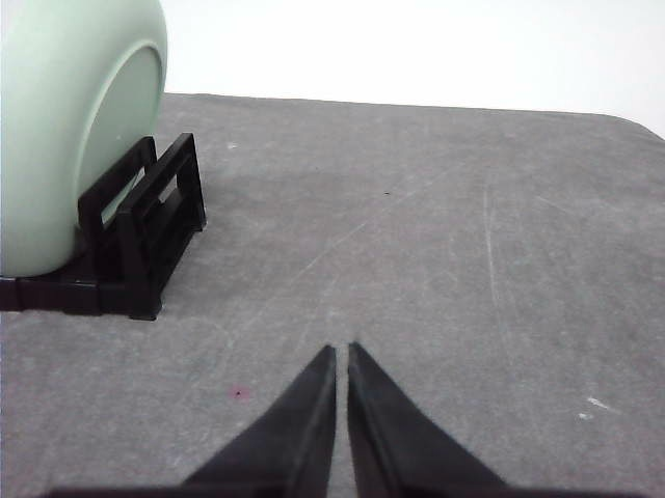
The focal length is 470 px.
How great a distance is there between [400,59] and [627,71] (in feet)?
1.02

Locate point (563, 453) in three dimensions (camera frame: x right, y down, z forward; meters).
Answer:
(0.108, 0.100, 0.229)

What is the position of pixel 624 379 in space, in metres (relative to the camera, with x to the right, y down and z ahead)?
(0.163, 0.076, 0.271)

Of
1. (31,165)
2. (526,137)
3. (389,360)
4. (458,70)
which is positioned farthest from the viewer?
(458,70)

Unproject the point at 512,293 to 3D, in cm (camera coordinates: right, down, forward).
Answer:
(12.0, 3.2, 33.1)

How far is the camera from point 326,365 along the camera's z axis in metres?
0.11

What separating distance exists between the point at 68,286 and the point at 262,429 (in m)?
0.25

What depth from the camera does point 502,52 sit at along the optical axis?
640 millimetres

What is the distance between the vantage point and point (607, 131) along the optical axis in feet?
2.08

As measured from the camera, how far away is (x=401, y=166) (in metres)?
0.51

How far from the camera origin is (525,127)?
63.4 cm

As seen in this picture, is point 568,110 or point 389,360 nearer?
point 389,360

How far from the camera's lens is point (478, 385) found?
0.857ft

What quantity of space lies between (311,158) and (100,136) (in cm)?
27.3

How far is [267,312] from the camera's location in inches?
11.93

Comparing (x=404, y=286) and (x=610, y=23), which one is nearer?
(x=404, y=286)

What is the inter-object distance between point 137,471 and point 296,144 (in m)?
0.40

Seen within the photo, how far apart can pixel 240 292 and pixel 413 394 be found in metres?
0.14

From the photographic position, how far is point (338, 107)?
66.4cm

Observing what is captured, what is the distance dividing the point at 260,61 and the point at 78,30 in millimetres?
476

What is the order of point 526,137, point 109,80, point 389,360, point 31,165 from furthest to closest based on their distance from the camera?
point 526,137 > point 389,360 > point 109,80 > point 31,165

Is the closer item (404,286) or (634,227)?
(404,286)

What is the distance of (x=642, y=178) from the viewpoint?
19.95 inches
